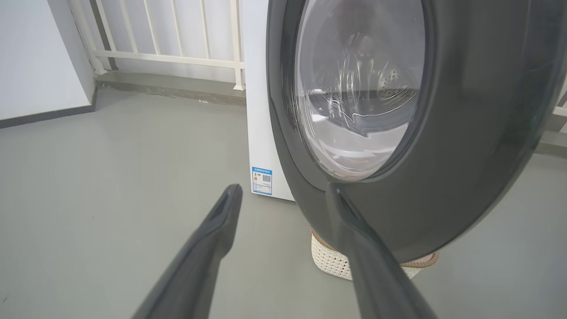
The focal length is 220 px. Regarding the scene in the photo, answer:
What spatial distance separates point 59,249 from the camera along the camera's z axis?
19.31 inches

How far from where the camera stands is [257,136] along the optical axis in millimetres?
623

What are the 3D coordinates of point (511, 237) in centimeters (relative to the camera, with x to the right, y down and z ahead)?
(80.4, 24.7, 71.0)

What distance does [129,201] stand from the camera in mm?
633

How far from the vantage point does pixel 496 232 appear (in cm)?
71.8

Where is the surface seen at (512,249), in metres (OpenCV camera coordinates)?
(0.766, 0.273, 0.669)

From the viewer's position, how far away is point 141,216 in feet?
1.959

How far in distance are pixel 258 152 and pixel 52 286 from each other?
574 millimetres

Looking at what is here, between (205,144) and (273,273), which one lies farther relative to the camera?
(205,144)

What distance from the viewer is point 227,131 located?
102.0 cm

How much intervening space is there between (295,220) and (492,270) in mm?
602

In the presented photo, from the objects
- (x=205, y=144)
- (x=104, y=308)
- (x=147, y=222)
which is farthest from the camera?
(x=205, y=144)

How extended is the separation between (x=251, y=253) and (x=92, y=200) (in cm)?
50.9

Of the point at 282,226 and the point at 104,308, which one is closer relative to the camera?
the point at 104,308

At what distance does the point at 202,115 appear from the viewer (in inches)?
43.98

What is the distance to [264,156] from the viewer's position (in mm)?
659

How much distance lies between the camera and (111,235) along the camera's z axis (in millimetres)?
538

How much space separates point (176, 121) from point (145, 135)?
0.167 metres

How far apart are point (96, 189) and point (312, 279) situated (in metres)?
0.706

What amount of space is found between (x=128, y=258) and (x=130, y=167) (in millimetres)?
378

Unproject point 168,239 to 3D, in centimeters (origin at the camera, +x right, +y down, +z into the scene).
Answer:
(-30.6, 18.8, 55.5)

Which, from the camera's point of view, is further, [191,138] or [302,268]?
[191,138]

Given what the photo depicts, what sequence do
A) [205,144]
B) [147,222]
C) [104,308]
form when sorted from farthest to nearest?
[205,144], [147,222], [104,308]
